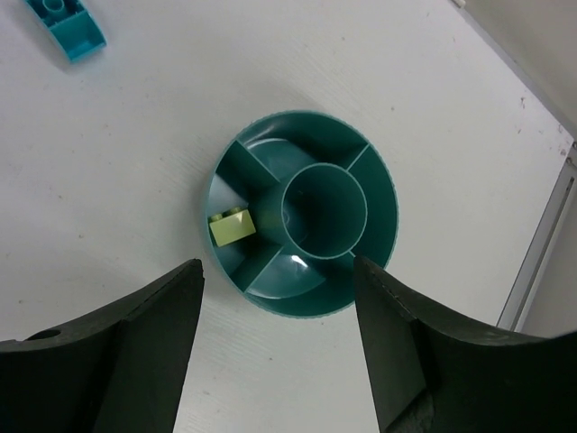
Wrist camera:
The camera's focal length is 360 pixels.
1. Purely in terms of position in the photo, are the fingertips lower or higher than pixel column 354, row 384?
higher
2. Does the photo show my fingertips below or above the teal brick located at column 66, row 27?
below
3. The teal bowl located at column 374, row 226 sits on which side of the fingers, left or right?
right
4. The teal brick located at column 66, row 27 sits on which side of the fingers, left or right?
left
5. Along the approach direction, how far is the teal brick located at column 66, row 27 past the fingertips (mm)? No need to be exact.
~188 mm
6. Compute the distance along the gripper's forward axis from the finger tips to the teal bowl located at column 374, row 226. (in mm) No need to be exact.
~106 mm
